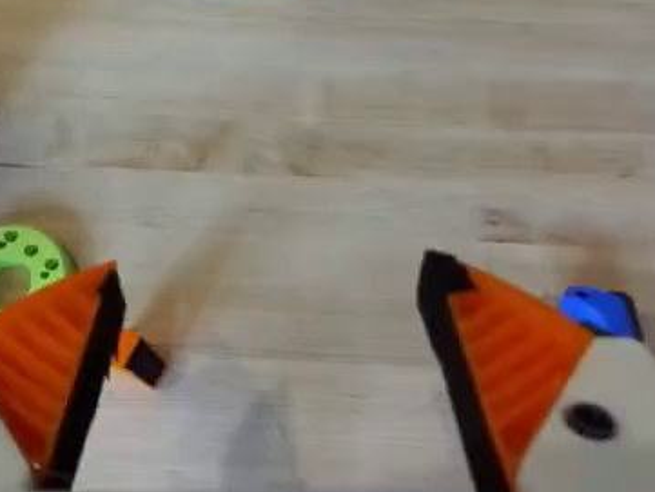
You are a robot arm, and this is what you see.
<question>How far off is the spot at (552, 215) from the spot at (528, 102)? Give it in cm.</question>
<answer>9.5 centimeters</answer>
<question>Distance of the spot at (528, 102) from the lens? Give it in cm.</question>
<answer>53.6 centimeters or so.</answer>
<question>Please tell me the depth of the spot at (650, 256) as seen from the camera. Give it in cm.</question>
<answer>The depth is 49.7 centimeters.</answer>
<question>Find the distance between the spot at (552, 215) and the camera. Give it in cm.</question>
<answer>Maybe 50.4 centimeters.</answer>
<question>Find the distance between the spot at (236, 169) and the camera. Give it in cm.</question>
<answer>Depth: 50.2 centimeters.</answer>
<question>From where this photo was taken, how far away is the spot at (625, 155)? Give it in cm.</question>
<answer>Roughly 52.5 centimeters.</answer>
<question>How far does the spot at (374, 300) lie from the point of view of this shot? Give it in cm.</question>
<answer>I'd say 47.3 centimeters.</answer>
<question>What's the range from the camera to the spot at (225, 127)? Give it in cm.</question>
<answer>The camera is 51.4 centimeters from the spot at (225, 127).</answer>
